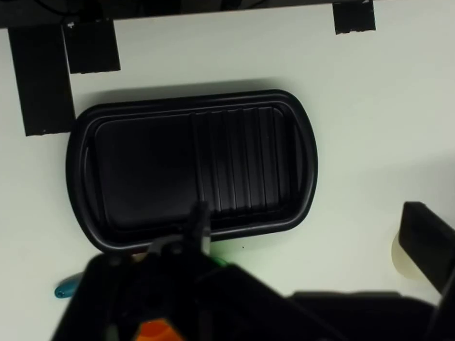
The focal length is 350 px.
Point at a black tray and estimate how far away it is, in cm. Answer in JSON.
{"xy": [220, 149], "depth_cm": 39.0}
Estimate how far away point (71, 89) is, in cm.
35.9
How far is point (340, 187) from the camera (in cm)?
42.5
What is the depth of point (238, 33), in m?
0.382
